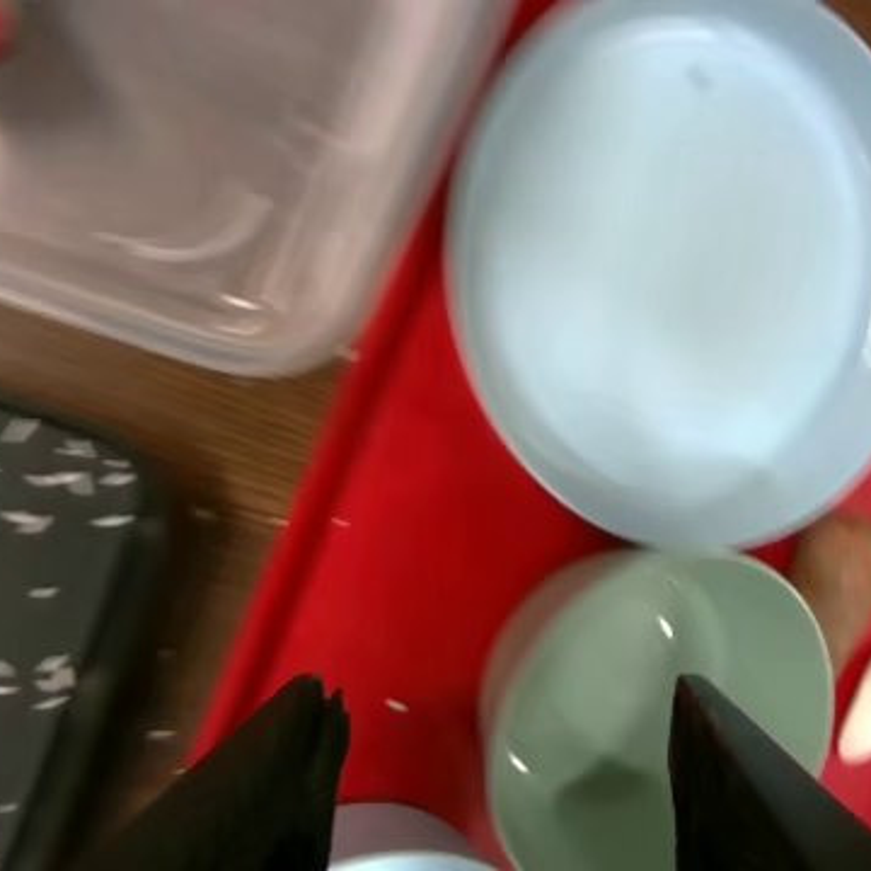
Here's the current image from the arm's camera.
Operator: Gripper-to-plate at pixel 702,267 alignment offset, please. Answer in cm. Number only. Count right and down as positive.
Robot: [7, -1]
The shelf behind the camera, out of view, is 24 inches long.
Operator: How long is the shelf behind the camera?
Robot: The shelf is 24 inches long.
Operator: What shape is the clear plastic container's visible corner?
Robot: The corner is rounded.
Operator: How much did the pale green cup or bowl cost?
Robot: The photo can't show that.
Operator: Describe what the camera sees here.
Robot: A red tray on a brown wooden surface holds a white dish, a pale green cup or bowl and part of another light-coloured one. To the left are a clear plastic container and a dark item with white marks. Two dark gripper fingers reach in from the bottom of the view.
